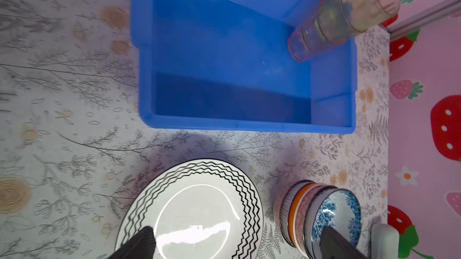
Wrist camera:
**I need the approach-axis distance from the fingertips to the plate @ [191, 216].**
13.0 cm

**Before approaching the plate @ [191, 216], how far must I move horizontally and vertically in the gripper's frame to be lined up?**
left 7.2 cm, down 13.7 cm

